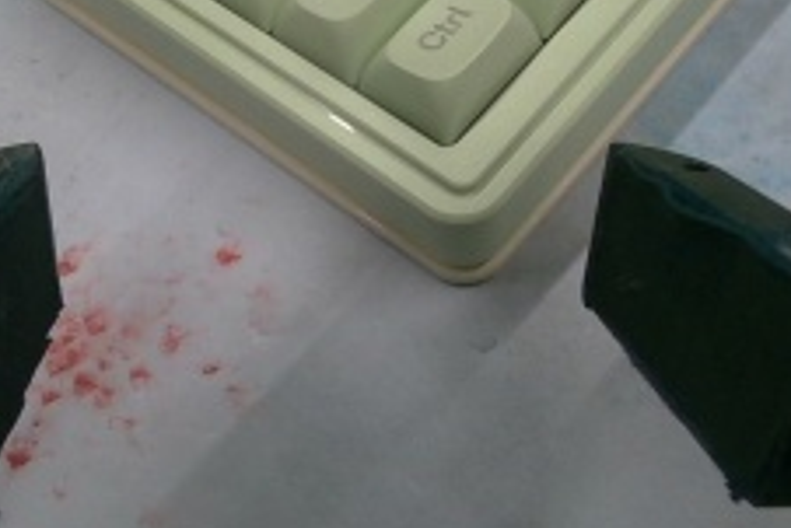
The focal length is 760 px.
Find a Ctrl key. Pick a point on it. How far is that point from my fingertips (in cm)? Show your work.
Where the fingertips would meet: pixel (317, 209), depth ~ 10.8 cm
Ctrl key: pixel (456, 54), depth ~ 10.8 cm
Ahead = object depth - fingertip depth = 10.8 - 10.8 = 0.0 cm
Right of the fingertips ~ 2.0 cm
Down from the fingertips ~ -2.2 cm
Total distance = sqrt(ahead**2 + right**2 + down**2) = sqrt(0.0**2 + 2.0**2 + (-2.2)**2) = 3.0 cm
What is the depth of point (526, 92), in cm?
11.0
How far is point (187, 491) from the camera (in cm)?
12.1
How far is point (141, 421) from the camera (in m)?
0.13
